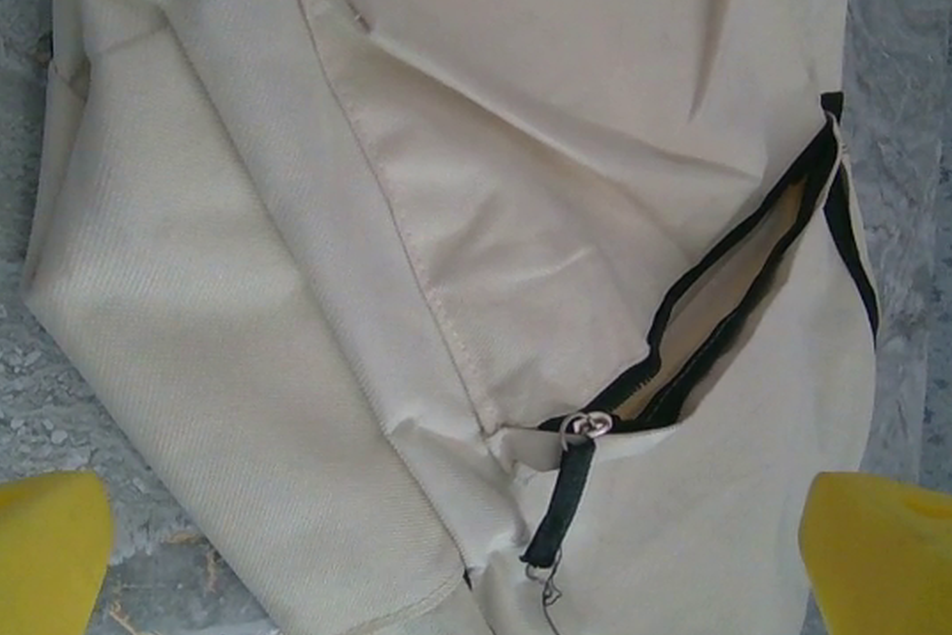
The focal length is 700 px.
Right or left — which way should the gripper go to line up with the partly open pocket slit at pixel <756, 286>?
Right
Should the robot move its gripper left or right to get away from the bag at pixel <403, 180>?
Right
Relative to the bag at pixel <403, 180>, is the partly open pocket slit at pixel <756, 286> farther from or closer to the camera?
Farther
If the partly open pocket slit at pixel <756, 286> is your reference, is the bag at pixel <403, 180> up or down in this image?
Up
